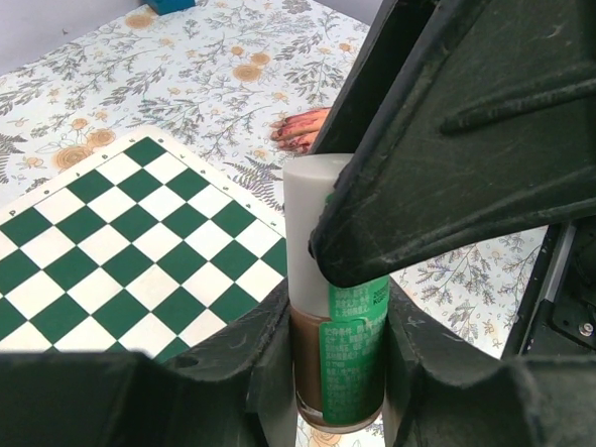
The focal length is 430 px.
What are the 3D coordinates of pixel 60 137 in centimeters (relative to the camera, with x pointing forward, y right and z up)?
(55.1, -28.3, 10.2)

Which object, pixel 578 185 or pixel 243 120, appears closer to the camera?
pixel 578 185

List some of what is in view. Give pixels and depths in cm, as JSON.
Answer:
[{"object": "green label", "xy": [352, 349], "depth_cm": 10.1}, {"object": "nails", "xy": [283, 135], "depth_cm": 55.9}, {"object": "brown polish bottle", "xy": [345, 384], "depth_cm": 10.4}]

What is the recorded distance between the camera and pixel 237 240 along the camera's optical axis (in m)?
0.48

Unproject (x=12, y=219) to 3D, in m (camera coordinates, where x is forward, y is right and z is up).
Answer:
(0.480, -0.293, 0.004)

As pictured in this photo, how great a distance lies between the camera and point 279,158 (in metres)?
0.55

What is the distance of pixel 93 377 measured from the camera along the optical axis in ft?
0.12

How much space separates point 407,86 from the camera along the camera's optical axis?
74 millimetres

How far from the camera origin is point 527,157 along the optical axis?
3.17 inches

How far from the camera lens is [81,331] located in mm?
413

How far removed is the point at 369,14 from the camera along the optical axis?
2.498ft

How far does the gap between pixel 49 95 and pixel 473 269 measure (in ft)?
1.88

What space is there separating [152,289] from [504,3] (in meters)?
0.42

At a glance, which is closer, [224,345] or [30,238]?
[224,345]

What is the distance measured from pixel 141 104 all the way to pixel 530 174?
23.13 inches

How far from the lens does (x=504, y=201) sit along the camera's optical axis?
0.272 ft

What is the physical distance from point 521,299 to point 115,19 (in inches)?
28.00

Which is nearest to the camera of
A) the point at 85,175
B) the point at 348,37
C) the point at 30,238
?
the point at 30,238
